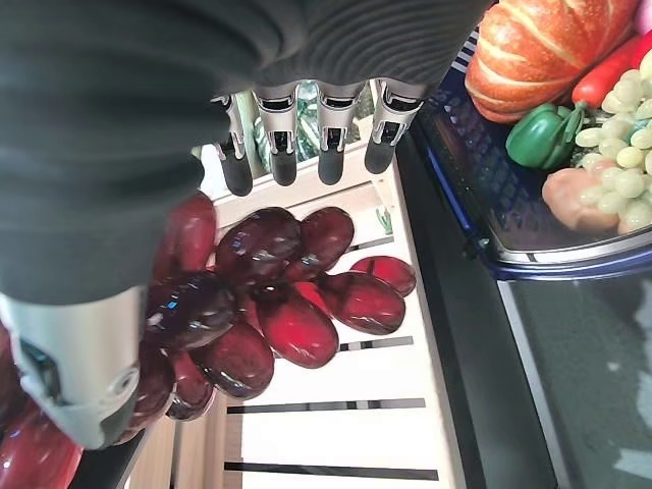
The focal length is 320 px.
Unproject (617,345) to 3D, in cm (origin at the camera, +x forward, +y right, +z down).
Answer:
(52.3, 49.6, 13.6)

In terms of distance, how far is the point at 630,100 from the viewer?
321 millimetres

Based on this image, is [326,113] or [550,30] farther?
[550,30]

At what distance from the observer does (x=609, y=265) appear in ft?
0.84

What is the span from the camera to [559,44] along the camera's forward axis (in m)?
0.37

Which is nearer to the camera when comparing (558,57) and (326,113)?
(326,113)

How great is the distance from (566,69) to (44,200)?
54.6cm

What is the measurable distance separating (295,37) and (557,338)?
0.73 m

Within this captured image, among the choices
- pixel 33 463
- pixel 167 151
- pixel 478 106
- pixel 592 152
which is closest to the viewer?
pixel 167 151

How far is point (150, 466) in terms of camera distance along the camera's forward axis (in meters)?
0.40

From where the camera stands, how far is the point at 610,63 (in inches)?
14.91

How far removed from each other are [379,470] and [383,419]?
5.4 centimetres

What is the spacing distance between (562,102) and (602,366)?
1.408 feet

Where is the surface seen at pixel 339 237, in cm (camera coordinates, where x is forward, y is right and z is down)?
(12.8, 1.1, -1.0)

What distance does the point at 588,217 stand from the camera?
37.6 cm

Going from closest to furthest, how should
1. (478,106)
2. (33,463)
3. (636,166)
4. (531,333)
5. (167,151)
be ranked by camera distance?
(167,151) < (33,463) < (636,166) < (478,106) < (531,333)

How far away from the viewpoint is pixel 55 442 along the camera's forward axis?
0.301 ft

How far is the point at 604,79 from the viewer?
38.1cm

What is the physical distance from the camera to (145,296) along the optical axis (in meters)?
0.07

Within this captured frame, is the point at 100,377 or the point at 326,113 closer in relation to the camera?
the point at 100,377

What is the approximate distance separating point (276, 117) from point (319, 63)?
0.06m

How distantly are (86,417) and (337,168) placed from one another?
0.481 ft

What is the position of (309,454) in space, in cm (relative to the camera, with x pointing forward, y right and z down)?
(42.4, -0.4, 25.3)
